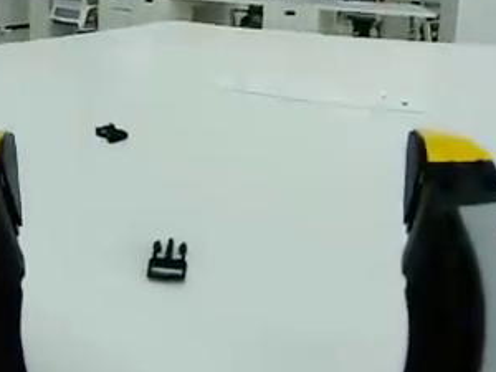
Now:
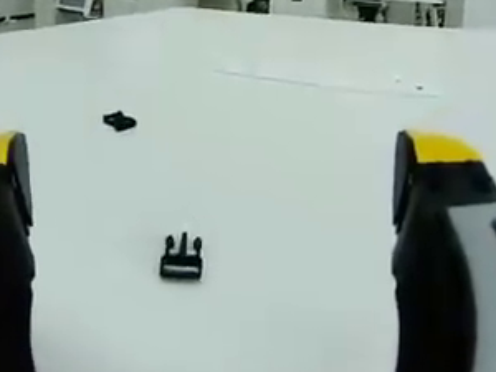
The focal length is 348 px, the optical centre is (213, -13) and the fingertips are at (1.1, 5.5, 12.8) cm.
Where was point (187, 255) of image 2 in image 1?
[173, 258]
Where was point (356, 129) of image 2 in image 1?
[349, 143]
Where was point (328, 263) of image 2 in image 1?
[309, 271]
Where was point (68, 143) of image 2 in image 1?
[61, 154]
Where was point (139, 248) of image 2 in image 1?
[127, 255]
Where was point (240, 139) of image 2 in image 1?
[228, 153]
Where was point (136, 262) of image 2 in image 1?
[124, 267]
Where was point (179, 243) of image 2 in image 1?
[165, 248]
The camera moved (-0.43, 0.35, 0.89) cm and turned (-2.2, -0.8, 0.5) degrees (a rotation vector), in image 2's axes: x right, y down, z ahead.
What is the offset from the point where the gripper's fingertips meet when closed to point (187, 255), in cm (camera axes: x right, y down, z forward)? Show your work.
Match in image 1: (173, 258)
Lens distortion: too large to triangulate
Estimated depth ≈ 13.7 cm
Right of the camera ≈ -1.3 cm
Down from the camera ≈ 13.6 cm
Offset = (right, down, depth) − fingertips = (-1.3, 13.6, 13.7) − (1.1, 5.5, 12.8) = (-2.4, 8.1, 0.9) cm
Would the fingertips close on that exact spot? no
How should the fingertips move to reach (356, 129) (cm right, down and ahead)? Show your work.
Match in image 1: (349, 143)
Lens distortion: too large to triangulate
Estimated depth ≈ 29.3 cm
Right of the camera ≈ 13.7 cm
Down from the camera ≈ 13.7 cm
Offset = (right, down, depth) − fingertips = (13.7, 13.7, 29.3) − (1.1, 5.5, 12.8) = (12.6, 8.2, 16.5) cm
Would the fingertips close on that exact spot? no
